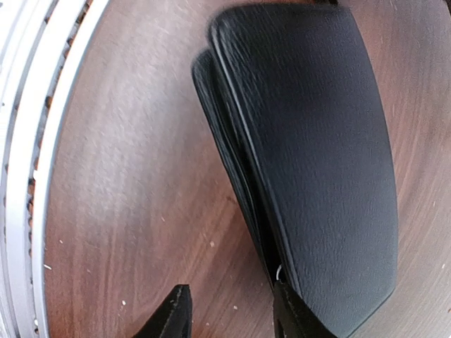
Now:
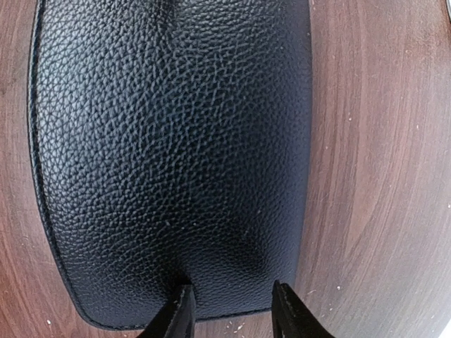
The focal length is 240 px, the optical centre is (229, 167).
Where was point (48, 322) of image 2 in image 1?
[123, 302]
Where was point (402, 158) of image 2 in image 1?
[417, 225]
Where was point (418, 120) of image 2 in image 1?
[435, 200]
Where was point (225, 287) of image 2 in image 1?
hidden
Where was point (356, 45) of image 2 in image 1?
[410, 144]
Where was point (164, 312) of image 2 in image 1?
on the gripper
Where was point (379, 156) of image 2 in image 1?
[403, 221]
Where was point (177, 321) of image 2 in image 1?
on the gripper
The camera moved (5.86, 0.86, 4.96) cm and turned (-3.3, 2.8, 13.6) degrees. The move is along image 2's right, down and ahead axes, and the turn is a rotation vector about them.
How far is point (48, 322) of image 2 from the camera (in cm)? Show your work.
Same point in image 1: (123, 302)
Lens distortion: too large to triangulate
Depth: about 10.6 cm
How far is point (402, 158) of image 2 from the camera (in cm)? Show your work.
Same point in image 1: (417, 225)
Lens distortion: too large to triangulate
Depth: about 13.5 cm
